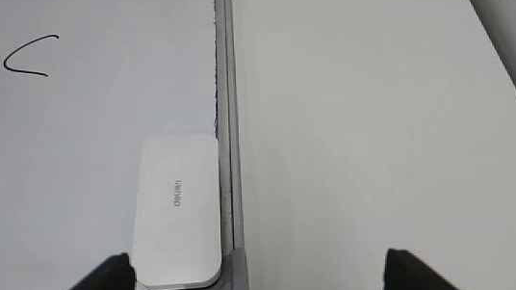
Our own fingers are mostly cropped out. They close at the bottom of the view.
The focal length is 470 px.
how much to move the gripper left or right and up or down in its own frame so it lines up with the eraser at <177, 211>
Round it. You'd move 6 cm to the left and 9 cm down.
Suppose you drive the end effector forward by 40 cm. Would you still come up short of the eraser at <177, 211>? no
